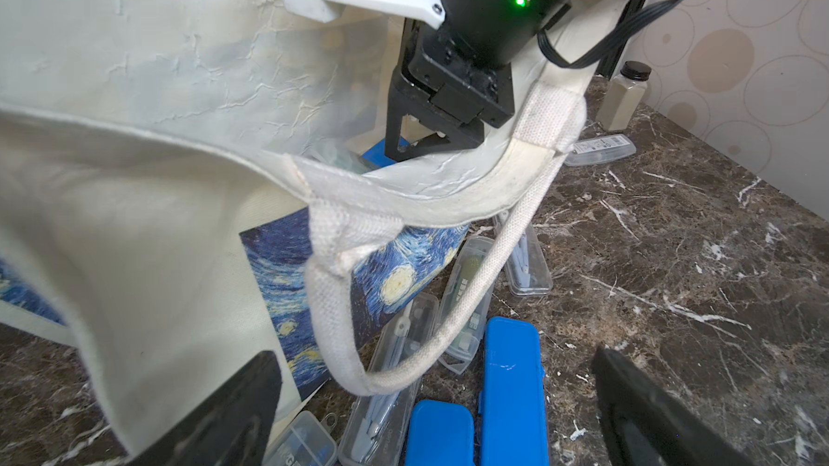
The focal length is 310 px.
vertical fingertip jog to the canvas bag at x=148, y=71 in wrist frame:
6 centimetres up.
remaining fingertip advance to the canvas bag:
14 centimetres.
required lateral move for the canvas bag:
Left.
